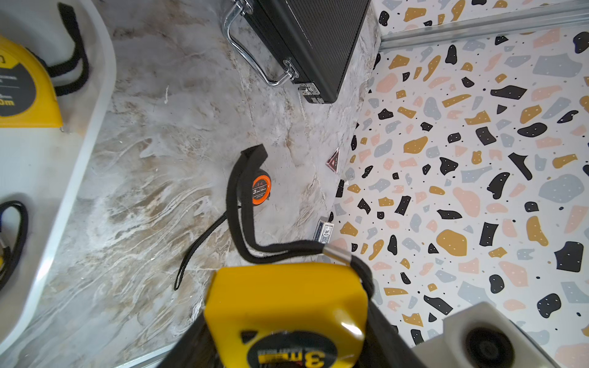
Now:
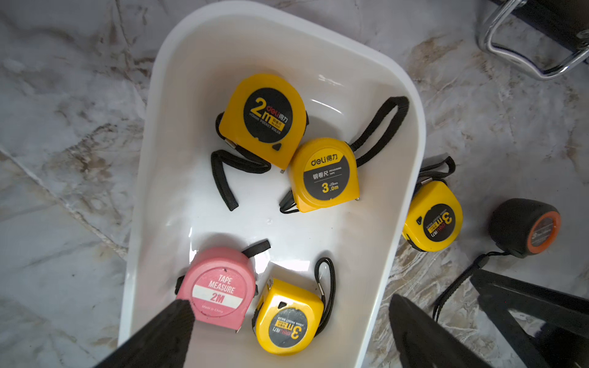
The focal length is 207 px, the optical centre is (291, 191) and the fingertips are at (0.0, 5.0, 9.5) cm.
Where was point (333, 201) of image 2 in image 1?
[9, 121]
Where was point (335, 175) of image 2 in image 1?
[5, 86]
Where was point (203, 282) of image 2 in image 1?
out of view
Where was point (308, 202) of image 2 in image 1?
out of view
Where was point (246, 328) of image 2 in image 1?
out of view
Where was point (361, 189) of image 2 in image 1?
[66, 119]
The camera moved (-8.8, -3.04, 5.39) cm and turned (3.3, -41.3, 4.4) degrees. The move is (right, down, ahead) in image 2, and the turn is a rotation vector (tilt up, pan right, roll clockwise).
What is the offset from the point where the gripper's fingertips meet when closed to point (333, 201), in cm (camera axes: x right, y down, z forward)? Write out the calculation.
In image 1: (9, 121)
Lens distortion: small
Without the rotation = (9, 121) rotated by (-3.3, 41.3, -4.4) degrees = (244, 168)
Shift in x = 244 - 333 = -89 px
Pixels from centre = 244 - 291 = -47 px
Depth = (focal length * move right - pixels from centre * move ahead) / shift = (207 * (-8.8) - (-47) * 5.39) / (-89) = (-1821.6 - (-253.33)) / (-89) = -1568.27 / (-89) = 17.6 cm
Right of the camera = (x - centre x) * depth / focal length = (333 - 291) * 17.6 / 207 = 3.6 cm
Down from the camera = (y - centre y) * depth / focal length = (201 - 191) * 17.6 / 207 = 0.9 cm
From the fingertips = (right, down, depth) - fingertips = (3.6, 0.9, 17.6) - (0.0, 5.0, 9.5) = (3.6, -4.1, 8.1) cm
Is that point where the fingertips would close? no
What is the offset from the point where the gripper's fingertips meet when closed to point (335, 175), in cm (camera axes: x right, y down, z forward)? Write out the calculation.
In image 1: (5, 86)
Lens distortion: small
Without the rotation = (5, 86) rotated by (-3.3, 41.3, -4.4) degrees = (242, 148)
Shift in x = 242 - 335 = -93 px
Pixels from centre = 242 - 291 = -49 px
Depth = (focal length * move right - pixels from centre * move ahead) / shift = (207 * (-8.8) - (-49) * 5.39) / (-93) = (-1821.6 - (-264.11)) / (-93) = -1557.49 / (-93) = 16.7 cm
Right of the camera = (x - centre x) * depth / focal length = (335 - 291) * 16.7 / 207 = 3.5 cm
Down from the camera = (y - centre y) * depth / focal length = (175 - 191) * 16.7 / 207 = -1.3 cm
From the fingertips = (right, down, depth) - fingertips = (3.5, -1.3, 16.7) - (0.0, 5.0, 9.5) = (3.5, -6.3, 7.2) cm
Is that point where the fingertips would close? no
